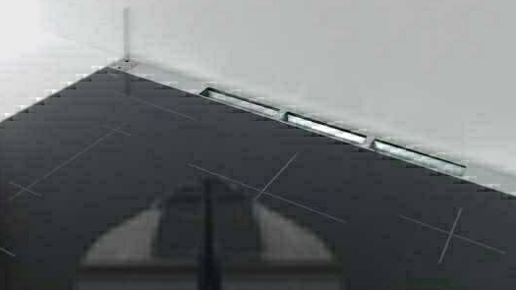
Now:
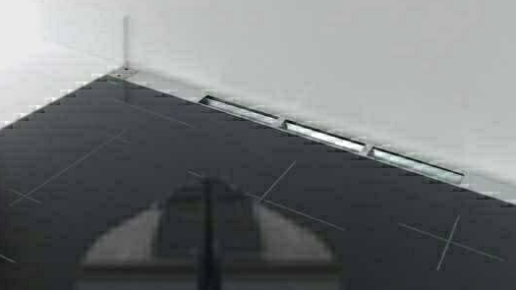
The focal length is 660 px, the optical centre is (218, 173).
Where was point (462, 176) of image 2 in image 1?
[463, 168]
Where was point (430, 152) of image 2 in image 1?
[431, 144]
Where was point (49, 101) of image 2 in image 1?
[49, 93]
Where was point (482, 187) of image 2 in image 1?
[482, 179]
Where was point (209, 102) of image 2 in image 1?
[210, 94]
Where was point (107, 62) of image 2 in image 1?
[107, 54]
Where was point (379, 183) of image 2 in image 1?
[380, 175]
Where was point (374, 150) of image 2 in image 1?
[376, 142]
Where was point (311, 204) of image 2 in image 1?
[311, 197]
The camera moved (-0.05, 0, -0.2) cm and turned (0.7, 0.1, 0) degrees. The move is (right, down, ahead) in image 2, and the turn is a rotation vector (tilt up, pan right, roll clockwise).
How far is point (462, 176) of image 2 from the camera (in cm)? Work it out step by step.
Same point in image 1: (463, 168)
Lens distortion: small
Corrected for the turn = (463, 168) rotated by (-0.7, -0.1, 0) degrees = (462, 176)
Parallax in x = 462 − 462 = 0 px, too small to triangulate
Depth ≈ 95.2 cm
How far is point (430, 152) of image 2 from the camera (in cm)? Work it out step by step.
Same point in image 1: (431, 144)
Lens distortion: small
Corrected for the turn = (431, 144) rotated by (-0.7, -0.1, 0) degrees = (430, 152)
Parallax in x = 430 − 430 = 0 px, too small to triangulate
Depth ≈ 96.9 cm
